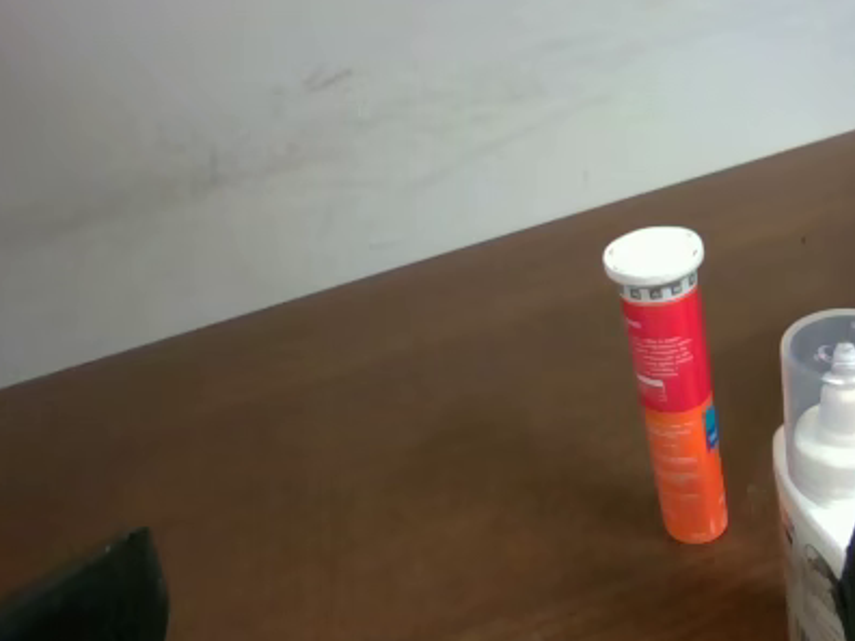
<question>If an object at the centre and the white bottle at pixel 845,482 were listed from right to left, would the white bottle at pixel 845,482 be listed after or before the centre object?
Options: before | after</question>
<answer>before</answer>
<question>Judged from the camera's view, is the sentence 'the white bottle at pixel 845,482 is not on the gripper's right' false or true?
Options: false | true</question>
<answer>false</answer>
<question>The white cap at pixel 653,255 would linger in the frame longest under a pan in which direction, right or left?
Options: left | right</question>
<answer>right</answer>
